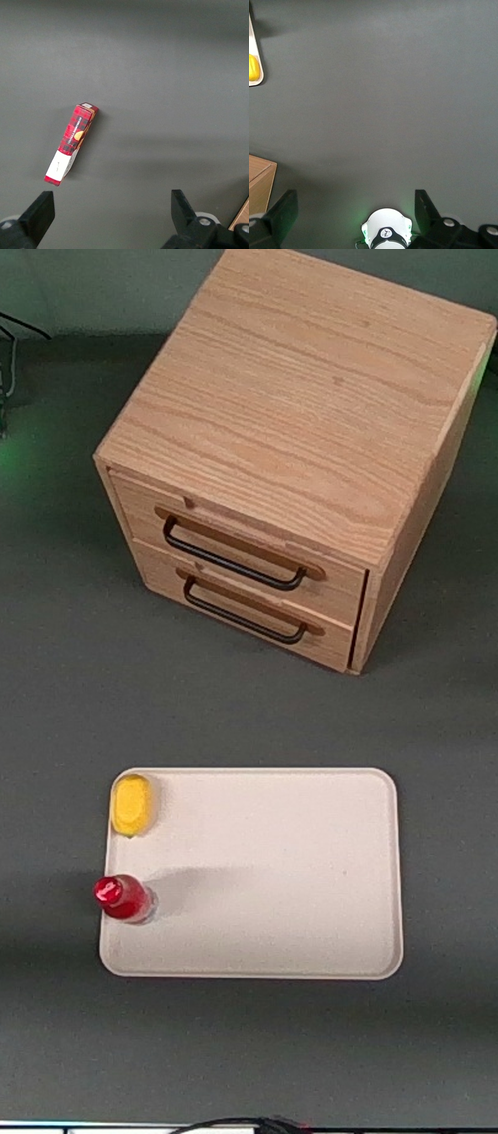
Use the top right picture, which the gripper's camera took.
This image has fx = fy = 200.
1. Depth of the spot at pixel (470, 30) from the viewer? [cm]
62.5
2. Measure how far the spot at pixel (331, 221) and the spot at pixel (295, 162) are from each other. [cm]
26.9
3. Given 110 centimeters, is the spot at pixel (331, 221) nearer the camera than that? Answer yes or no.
Yes
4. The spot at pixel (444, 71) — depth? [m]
0.649
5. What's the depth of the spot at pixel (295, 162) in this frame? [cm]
69.5
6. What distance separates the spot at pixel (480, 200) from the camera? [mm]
758
